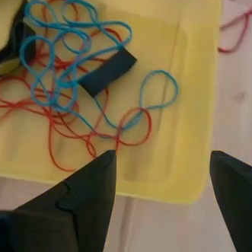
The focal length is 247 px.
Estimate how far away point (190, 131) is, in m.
0.238
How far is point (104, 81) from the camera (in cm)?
21.8
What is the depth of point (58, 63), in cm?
23.2
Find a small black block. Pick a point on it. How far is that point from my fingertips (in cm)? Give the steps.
Where the fingertips would meet: at (165, 161), depth: about 11.0 cm
Small black block: at (106, 70), depth: about 22.0 cm
Ahead = object depth - fingertip depth = 22.0 - 11.0 = 11.0 cm
Right of the fingertips: about -4.2 cm
Down from the fingertips: about -6.2 cm
Straight-line distance = sqrt(ahead^2 + right^2 + down^2) = sqrt(11.0^2 + (-4.2)^2 + (-6.2)^2) = 13.3 cm
